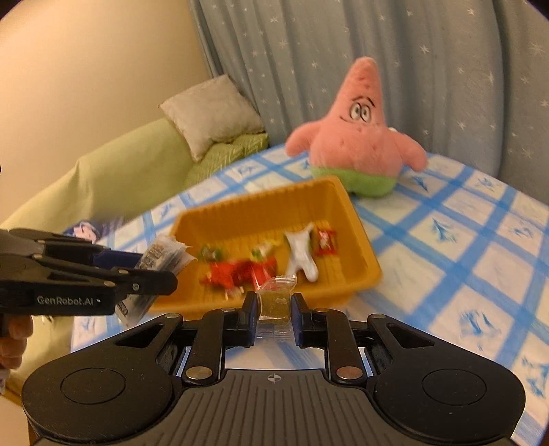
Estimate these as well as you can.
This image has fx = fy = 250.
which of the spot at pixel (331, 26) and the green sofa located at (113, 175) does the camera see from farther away The green sofa located at (113, 175).
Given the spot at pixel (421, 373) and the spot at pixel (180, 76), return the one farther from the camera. The spot at pixel (180, 76).
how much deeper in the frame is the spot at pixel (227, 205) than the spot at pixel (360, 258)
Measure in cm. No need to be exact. 14 cm.
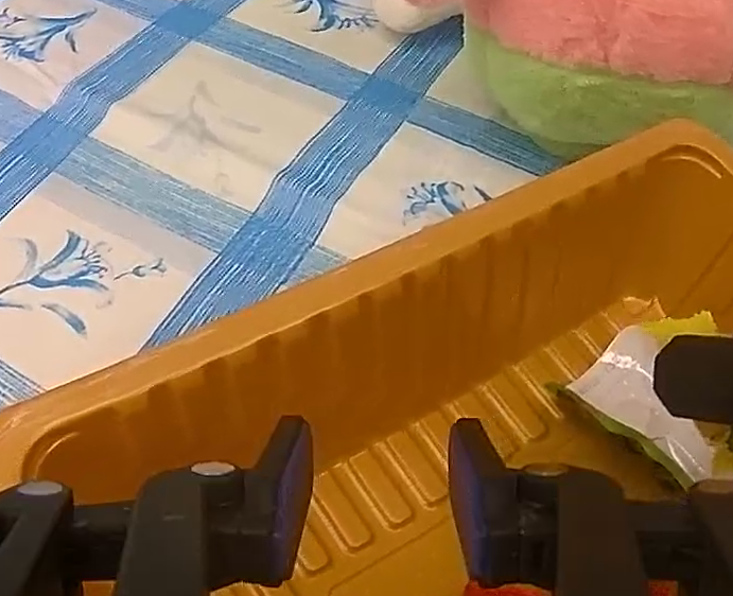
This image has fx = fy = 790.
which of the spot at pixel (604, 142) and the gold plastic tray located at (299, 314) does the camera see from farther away The spot at pixel (604, 142).
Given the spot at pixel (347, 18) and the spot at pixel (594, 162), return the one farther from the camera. The spot at pixel (347, 18).
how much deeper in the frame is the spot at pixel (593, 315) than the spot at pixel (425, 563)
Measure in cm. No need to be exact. 6 cm.
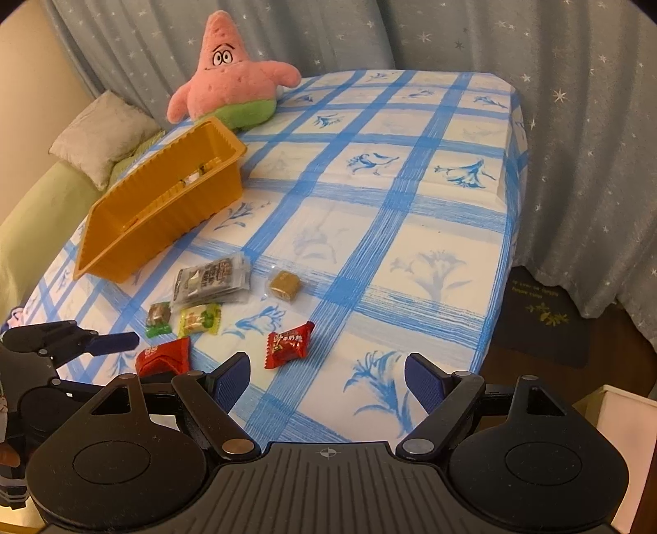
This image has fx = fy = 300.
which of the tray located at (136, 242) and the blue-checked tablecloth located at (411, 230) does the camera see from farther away The tray.
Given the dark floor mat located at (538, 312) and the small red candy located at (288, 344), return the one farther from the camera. The dark floor mat.
